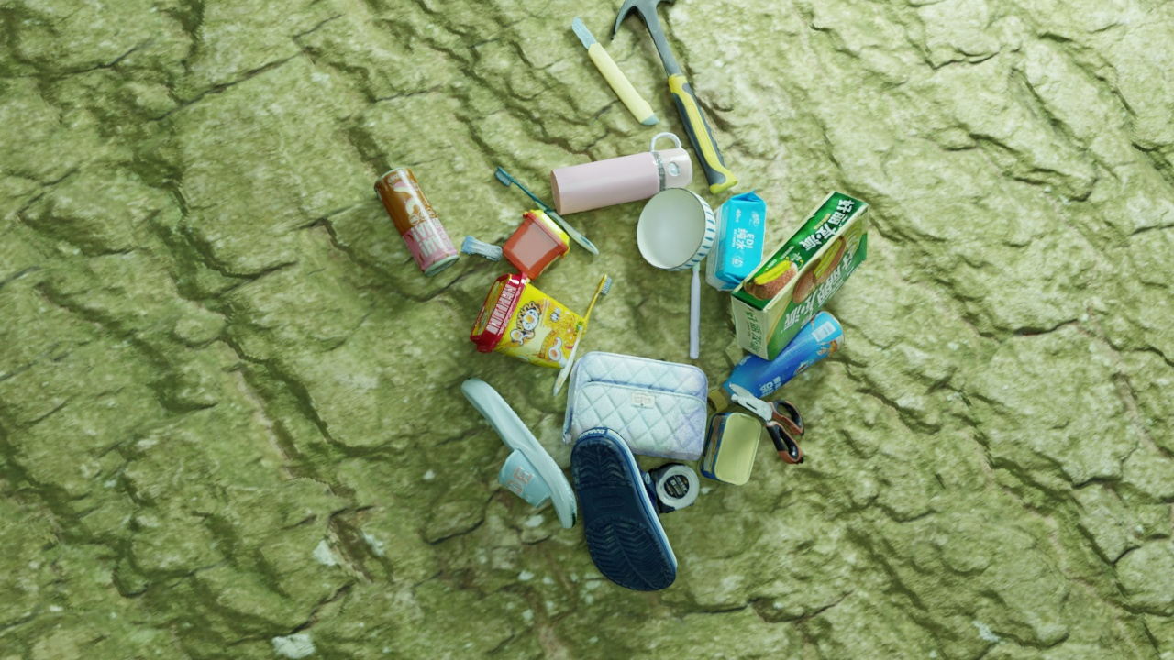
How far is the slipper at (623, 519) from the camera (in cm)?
114.9
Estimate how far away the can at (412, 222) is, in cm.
116.4
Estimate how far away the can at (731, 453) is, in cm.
117.9
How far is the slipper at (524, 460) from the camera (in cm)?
113.2
